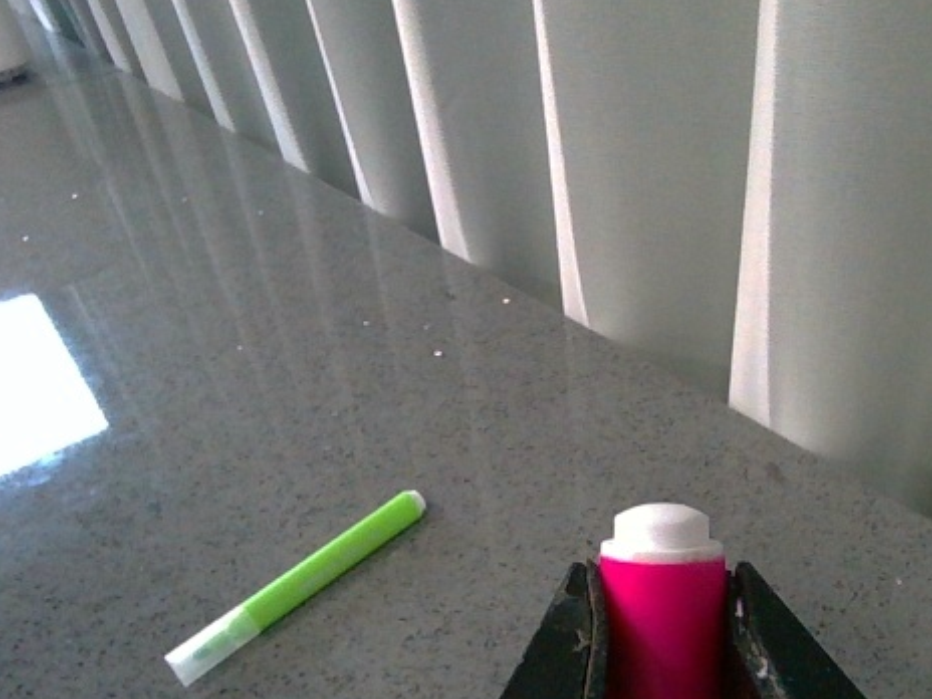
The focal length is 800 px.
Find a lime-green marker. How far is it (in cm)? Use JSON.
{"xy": [356, 543], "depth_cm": 38.3}
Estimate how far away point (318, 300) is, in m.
0.595
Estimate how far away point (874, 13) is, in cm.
30.5
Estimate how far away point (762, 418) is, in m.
0.452
